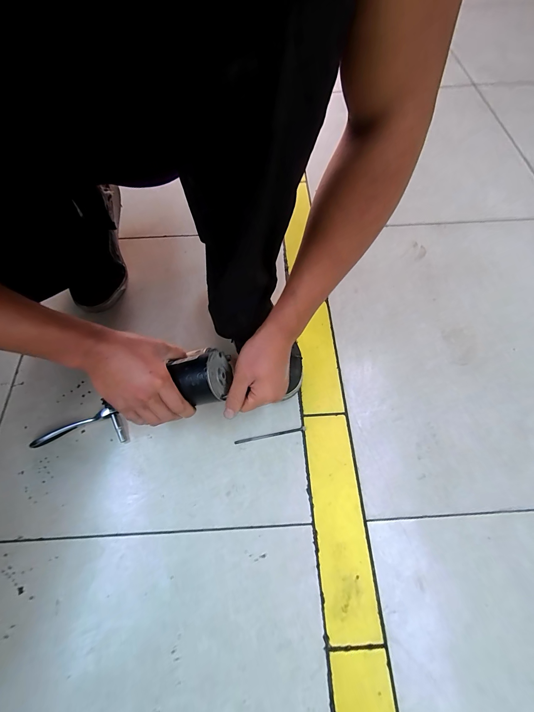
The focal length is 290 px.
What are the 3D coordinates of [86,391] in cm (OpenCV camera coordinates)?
(-32.8, 6.4, 51.8)

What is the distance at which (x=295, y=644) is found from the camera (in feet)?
1.214

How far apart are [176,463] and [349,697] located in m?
0.365

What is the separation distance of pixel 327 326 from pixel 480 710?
1.814 feet

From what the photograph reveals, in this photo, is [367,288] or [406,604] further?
[367,288]

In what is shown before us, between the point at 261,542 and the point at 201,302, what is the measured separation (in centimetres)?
44.7

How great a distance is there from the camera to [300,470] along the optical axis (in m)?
0.461

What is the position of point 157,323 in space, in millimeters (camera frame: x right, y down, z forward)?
(-226, -67, 588)

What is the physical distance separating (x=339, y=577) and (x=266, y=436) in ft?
0.715

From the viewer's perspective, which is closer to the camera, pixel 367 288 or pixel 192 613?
pixel 192 613

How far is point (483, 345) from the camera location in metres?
0.553

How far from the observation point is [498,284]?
0.603 m

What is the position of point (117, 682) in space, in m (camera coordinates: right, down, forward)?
(-0.186, 0.405, 0.355)

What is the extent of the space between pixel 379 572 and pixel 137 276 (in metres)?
0.687

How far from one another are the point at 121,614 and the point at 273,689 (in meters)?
0.214

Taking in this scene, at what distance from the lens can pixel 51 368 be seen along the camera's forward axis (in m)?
0.530

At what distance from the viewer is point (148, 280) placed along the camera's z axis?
62.3 cm

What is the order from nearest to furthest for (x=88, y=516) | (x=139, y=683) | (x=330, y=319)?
1. (x=139, y=683)
2. (x=88, y=516)
3. (x=330, y=319)

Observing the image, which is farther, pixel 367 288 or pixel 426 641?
pixel 367 288

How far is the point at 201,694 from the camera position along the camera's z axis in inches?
13.74

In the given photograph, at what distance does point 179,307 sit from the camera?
601 millimetres

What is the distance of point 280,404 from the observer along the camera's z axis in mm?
504

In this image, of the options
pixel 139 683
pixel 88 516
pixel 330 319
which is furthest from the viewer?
pixel 330 319
